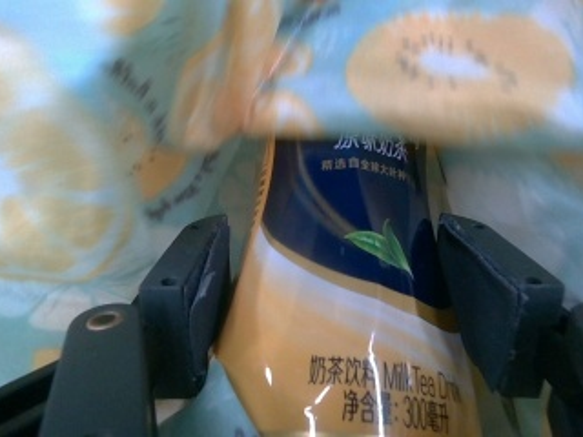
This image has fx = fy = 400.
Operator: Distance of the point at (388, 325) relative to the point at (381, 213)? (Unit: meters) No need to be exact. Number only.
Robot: 0.02
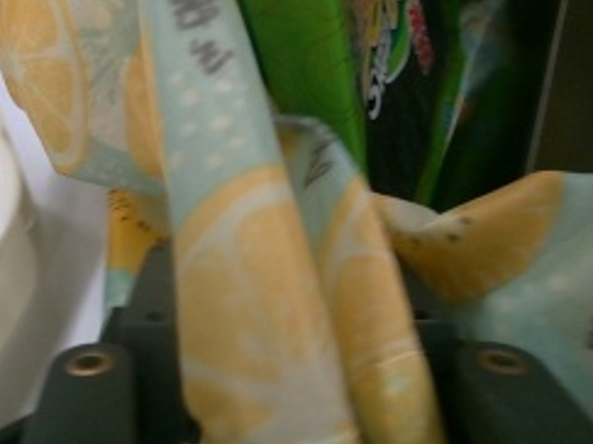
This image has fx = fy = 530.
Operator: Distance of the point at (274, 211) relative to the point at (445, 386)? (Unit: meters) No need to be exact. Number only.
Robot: 0.04
